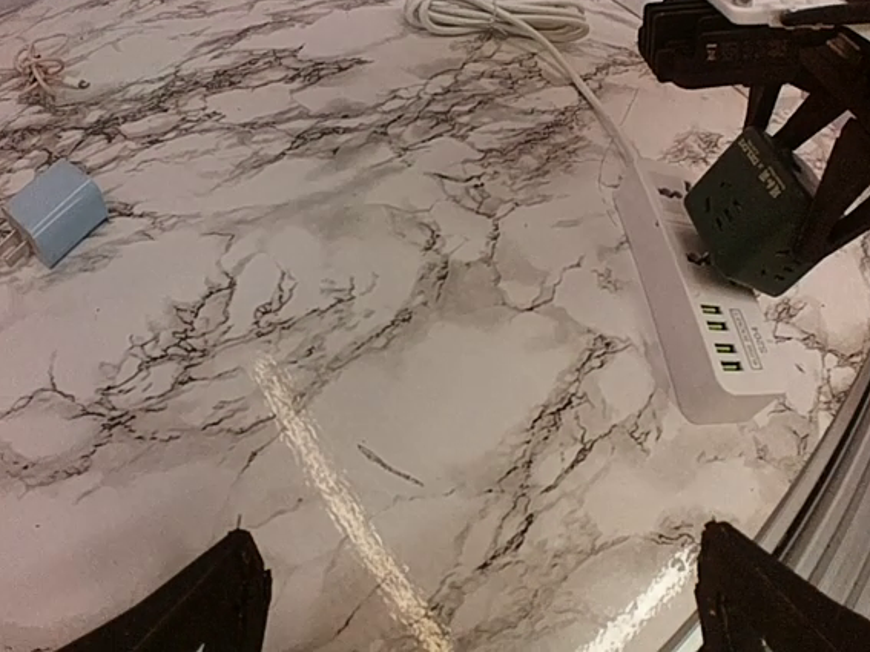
Q1. how much do we translate the arm in the plane normal to the approach direction to target the small blue adapter at 59,207
Answer in a sentence.
A1. Along its own axes, the gripper should go toward the small blue adapter at 59,207 by 19.6 cm left and 4.6 cm up.

Q2. How far away from the fingertips is the white power strip at 720,352? Answer in a sentence.
A2. Right now, the white power strip at 720,352 is 16.6 cm from the gripper tips.

Q3. what move, relative to the hand itself, reaches the dark green cube plug at 748,206
Answer in a sentence.
A3. To land the fingertips on the dark green cube plug at 748,206, translate the gripper 12.1 cm right, 3.6 cm up and 14.5 cm forward.

Q4. Along the approach vector, what's the offset from the TCP to the small blue adapter at 59,207? Answer in a sentence.
A4. Along the gripper's pointing direction, the small blue adapter at 59,207 lies ahead of the fingertips by 12.3 cm.

